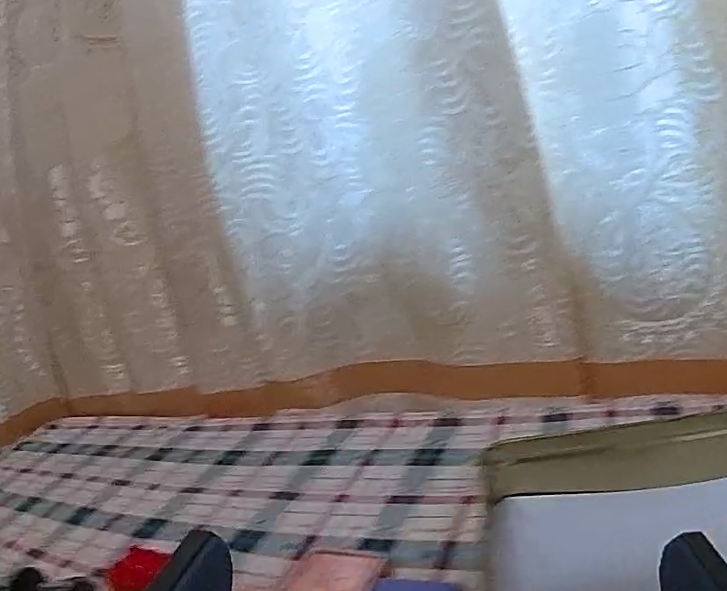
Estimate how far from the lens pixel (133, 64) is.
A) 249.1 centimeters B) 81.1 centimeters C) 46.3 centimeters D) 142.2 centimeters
C

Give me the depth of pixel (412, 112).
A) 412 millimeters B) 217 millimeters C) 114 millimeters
A

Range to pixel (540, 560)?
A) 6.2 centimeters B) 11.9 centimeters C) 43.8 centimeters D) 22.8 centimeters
D

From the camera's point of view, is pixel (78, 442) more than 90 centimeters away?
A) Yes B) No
B

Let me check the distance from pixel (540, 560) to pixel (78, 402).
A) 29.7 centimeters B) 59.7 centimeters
B

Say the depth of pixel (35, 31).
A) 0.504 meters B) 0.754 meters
A

